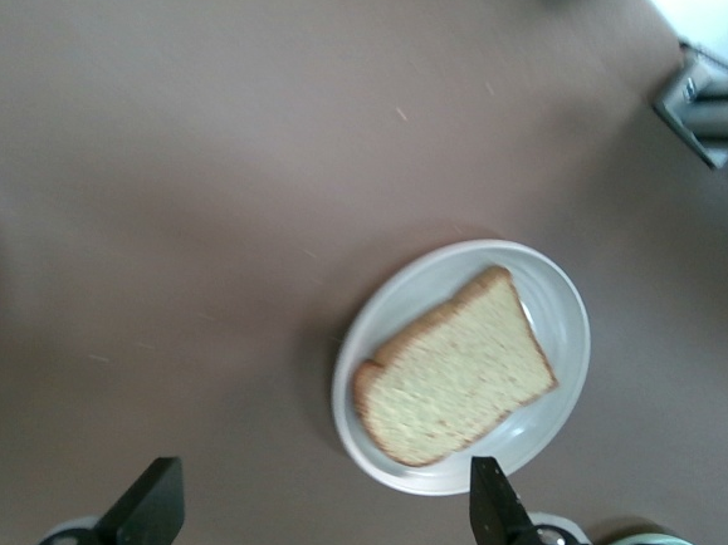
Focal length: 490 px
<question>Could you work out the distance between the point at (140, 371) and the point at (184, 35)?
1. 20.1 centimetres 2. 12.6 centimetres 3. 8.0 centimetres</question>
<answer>1</answer>
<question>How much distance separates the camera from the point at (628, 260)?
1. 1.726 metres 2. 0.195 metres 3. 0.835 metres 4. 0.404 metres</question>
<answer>4</answer>
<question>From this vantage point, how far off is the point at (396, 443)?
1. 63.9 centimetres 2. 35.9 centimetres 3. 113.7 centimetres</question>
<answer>2</answer>
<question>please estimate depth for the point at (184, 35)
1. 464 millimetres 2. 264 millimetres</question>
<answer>2</answer>
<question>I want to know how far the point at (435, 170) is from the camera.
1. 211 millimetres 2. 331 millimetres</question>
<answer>2</answer>
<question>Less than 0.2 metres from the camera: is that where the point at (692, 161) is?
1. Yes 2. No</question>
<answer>2</answer>
